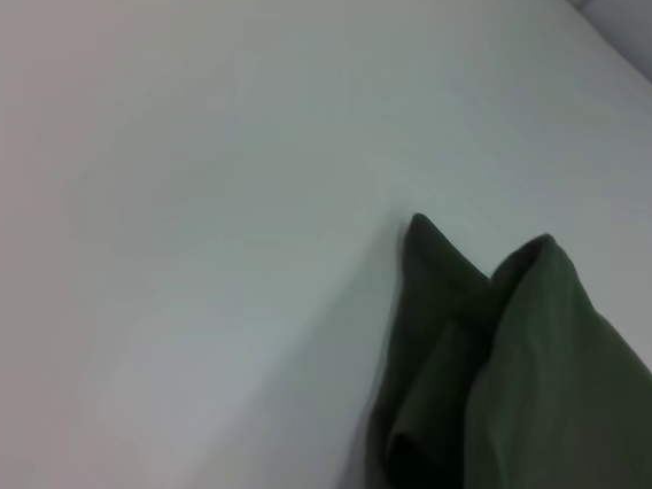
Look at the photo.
Question: Q: distance between the surface at (91, 241) and the surface at (394, 394), in mm?
Answer: In the real scene, the surface at (91, 241) and the surface at (394, 394) are separated by 129 mm, point to point.

Question: For this image, is the surface at (336, 180) less than 200 mm away from the camera? Yes or no?
Answer: No

Question: How distant is the surface at (33, 372) from the surface at (200, 23), in mm?
Answer: The estimated distance from the surface at (33, 372) to the surface at (200, 23) is 219 mm.

